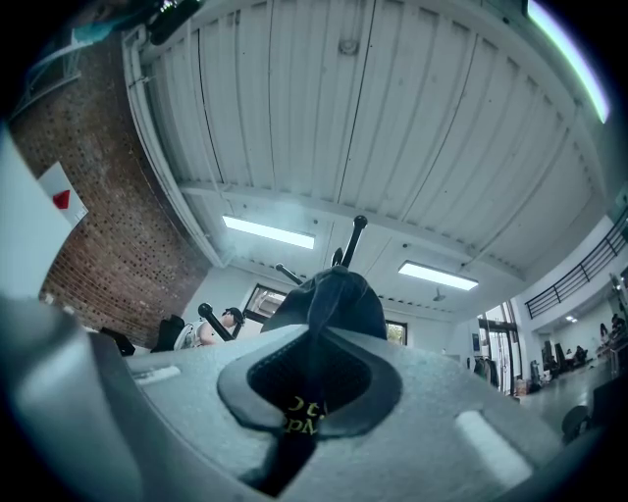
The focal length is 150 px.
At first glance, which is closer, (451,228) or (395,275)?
(451,228)

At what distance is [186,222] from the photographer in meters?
1.906

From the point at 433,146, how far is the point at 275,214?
6.025ft

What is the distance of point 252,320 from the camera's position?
8.989ft

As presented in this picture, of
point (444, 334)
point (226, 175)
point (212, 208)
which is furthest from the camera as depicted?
point (444, 334)

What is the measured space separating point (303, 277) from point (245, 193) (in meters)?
1.990

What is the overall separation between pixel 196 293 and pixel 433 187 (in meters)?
4.224

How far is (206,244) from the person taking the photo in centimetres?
229.0

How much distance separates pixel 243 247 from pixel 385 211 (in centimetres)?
256.2

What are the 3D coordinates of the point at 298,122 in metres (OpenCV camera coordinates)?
(-0.150, -1.118, 1.009)

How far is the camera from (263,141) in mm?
1198

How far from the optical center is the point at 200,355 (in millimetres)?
66

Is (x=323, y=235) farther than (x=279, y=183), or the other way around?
(x=323, y=235)

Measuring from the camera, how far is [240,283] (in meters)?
2.976

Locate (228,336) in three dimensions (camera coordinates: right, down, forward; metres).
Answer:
(-0.130, 0.122, 0.184)

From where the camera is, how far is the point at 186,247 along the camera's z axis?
7.392ft

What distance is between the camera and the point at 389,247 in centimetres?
180.4

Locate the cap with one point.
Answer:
(334, 300)
